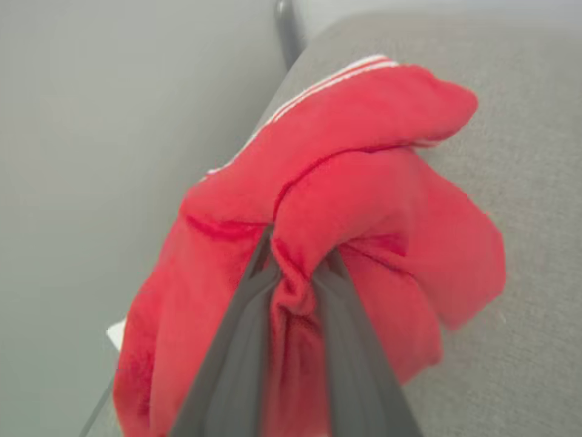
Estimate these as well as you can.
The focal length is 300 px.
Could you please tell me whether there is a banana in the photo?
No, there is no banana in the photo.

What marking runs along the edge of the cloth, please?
White and red stripes

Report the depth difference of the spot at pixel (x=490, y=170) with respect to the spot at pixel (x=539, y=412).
53 mm.

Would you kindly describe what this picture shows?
A gripper is holding a bunched-up red cloth in front of a grey surface.

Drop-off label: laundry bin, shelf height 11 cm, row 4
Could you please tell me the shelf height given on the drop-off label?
11 cm

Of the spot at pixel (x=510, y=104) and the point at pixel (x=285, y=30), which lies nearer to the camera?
The spot at pixel (x=510, y=104).

